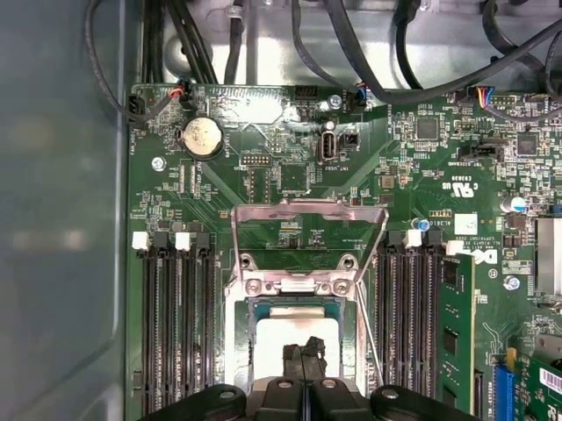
The cpu at pixel [276, 341] lies at roughly 0.181 m from the camera.
In this image, the depth of the spot at pixel [161, 101] is roughly 0.171 m.
Between the spot at pixel [161, 101] and the spot at pixel [311, 267], the distance is 0.116 m.
The distance from the spot at pixel [547, 240] to the cpu at pixel [276, 341] is 0.158 m.
The spot at pixel [152, 316] is farther from the camera than the spot at pixel [68, 197] by 0.046 m.
From the lens, the spot at pixel [330, 234] is about 0.192 m away.
